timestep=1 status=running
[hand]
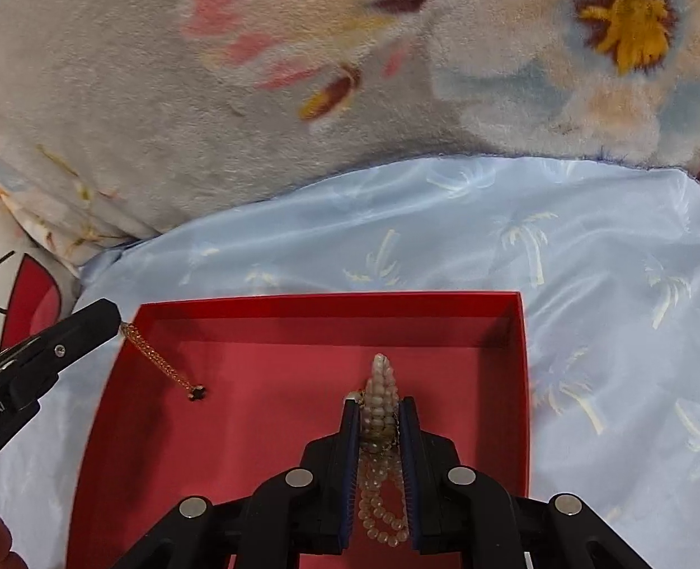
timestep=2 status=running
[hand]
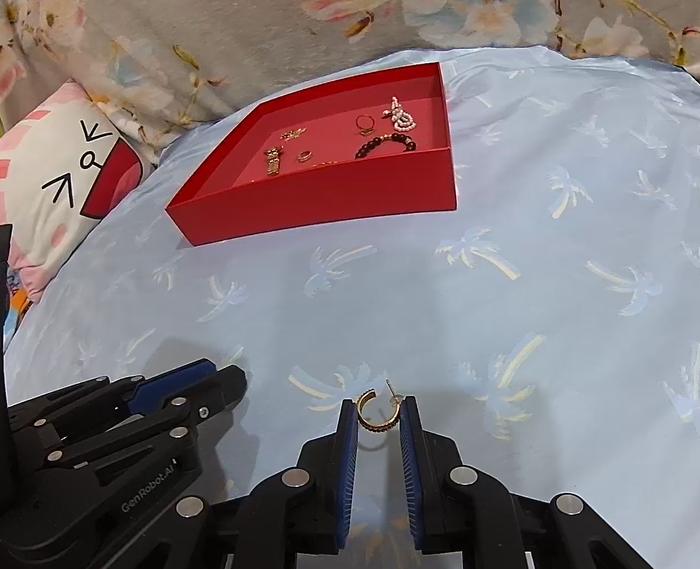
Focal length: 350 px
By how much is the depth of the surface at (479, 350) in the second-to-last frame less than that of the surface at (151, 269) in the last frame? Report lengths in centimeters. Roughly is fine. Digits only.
14
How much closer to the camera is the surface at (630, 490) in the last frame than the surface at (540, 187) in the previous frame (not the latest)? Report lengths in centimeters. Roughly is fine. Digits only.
12
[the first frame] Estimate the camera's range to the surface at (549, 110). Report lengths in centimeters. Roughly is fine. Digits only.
18
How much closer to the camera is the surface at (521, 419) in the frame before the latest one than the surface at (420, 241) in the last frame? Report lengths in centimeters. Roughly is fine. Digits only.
11
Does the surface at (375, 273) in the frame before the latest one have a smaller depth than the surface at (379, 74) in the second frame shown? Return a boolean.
True
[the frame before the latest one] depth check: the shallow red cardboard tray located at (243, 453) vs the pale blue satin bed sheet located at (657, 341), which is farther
shallow red cardboard tray
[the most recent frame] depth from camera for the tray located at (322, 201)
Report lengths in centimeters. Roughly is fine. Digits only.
24
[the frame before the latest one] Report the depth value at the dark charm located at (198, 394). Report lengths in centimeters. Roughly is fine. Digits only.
21
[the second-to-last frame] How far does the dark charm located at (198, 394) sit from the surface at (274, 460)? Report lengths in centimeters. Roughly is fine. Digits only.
8
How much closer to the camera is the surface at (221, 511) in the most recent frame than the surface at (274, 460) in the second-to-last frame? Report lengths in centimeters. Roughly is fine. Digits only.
10
